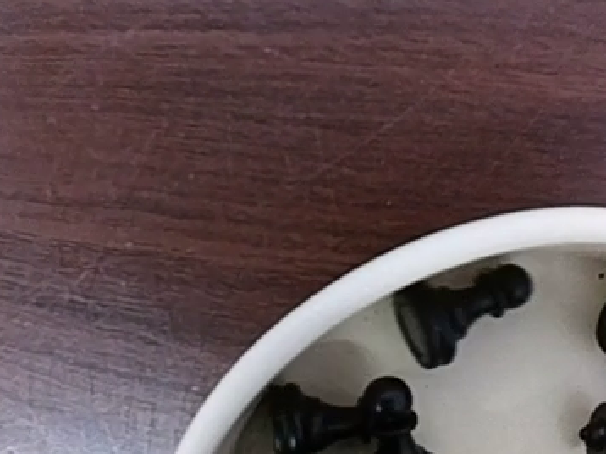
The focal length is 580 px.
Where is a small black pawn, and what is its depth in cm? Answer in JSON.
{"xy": [434, 317], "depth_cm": 9.6}
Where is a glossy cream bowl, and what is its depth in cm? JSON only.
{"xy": [528, 376], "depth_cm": 10.2}
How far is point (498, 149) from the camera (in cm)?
11.6
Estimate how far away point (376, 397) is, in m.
0.097
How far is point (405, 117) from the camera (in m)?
0.117
